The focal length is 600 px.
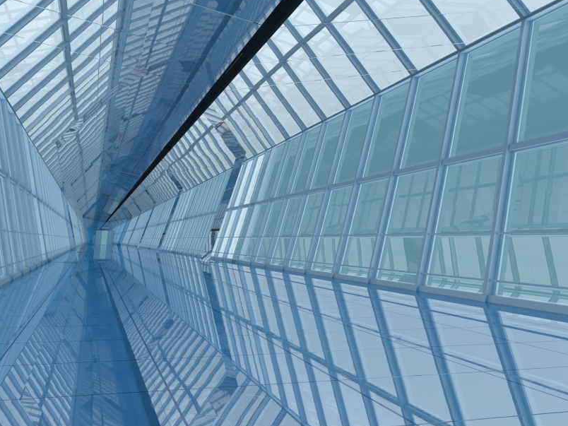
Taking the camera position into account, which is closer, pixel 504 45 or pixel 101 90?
pixel 101 90

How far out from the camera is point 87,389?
3777mm

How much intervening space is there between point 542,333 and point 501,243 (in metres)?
3.32

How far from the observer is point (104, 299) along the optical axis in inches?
360

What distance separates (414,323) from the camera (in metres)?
6.81

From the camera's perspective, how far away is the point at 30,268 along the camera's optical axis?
1683 centimetres

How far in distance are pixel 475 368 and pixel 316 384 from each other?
3.95 feet

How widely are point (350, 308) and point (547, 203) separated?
132ft

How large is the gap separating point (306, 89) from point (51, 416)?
10.5 metres

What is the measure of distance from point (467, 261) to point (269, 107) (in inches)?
1103

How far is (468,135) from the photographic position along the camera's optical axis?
41718 mm

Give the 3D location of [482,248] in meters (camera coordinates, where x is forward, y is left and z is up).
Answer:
(40.39, -12.64, -2.08)

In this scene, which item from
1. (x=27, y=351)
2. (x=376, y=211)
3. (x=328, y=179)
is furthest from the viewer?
(x=376, y=211)

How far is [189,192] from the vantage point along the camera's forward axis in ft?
143

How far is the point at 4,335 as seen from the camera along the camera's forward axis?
5.74m

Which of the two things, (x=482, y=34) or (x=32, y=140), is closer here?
(x=482, y=34)

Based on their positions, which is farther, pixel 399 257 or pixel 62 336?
pixel 399 257

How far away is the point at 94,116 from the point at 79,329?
37.8ft

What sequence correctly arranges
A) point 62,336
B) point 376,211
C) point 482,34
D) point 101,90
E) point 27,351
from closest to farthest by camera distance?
1. point 27,351
2. point 62,336
3. point 482,34
4. point 101,90
5. point 376,211

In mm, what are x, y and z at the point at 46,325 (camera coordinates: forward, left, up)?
(6392, 2294, -1018)

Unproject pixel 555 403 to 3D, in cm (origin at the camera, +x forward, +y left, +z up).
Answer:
(355, -142, -95)

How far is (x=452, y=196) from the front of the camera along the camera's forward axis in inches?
1552

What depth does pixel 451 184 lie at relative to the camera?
130 ft
